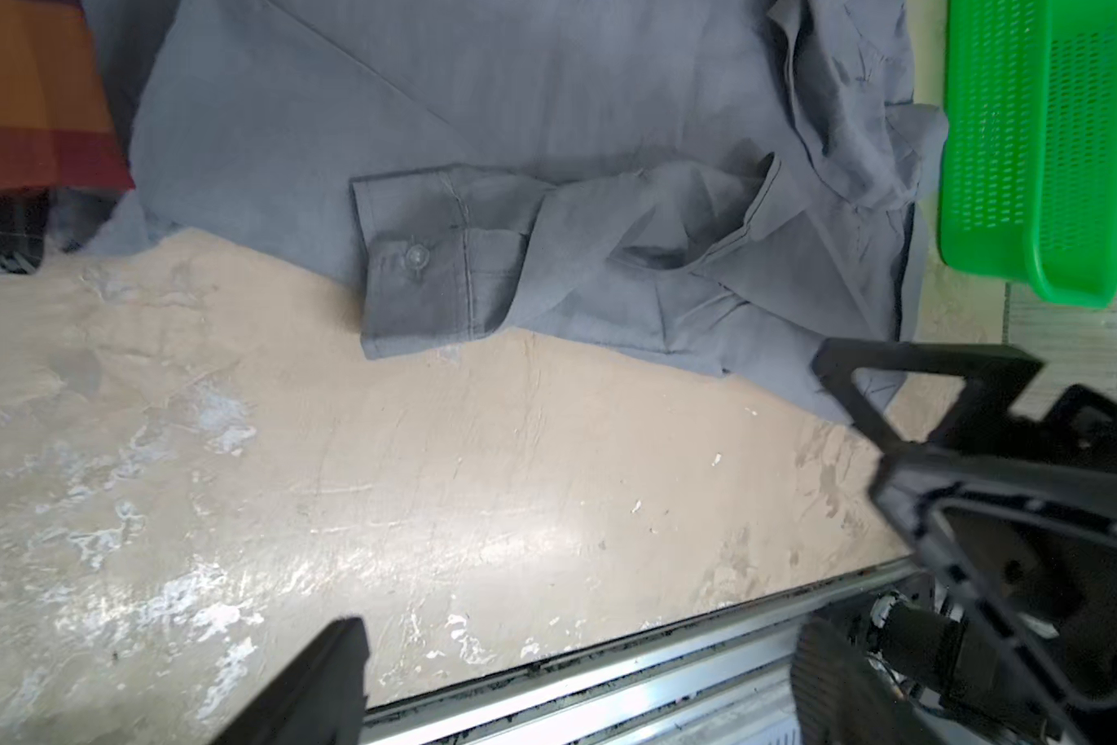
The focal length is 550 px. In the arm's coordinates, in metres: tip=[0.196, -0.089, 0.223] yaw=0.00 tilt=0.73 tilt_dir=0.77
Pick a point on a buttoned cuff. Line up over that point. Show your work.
Buttoned cuff: at (428, 272)
Spot straight below the gripper: (342, 457)
Error right in the picture: about 0.039 m
Error up in the picture: about 0.087 m
Picture right, in the arm's axes = (cos(yaw), sin(yaw)) = (cos(0.00), sin(0.00)) = (1.000, 0.000)
Picture up, in the arm's axes = (-sin(yaw), cos(yaw)) = (0.000, 1.000)
Move = error right * picture right + error up * picture up = 0.039 * (1.000, 0.000) + 0.087 * (0.000, 1.000) = (0.039, 0.087) m
Target = tip + move = (0.196, -0.089) + (0.039, 0.087) = (0.235, -0.002) m
Length of the move = sqrt(0.039^2 + 0.087^2) = 0.095 m
Lined up to begin with (within 0.02 m)? 0.095 >= 0.02, so no
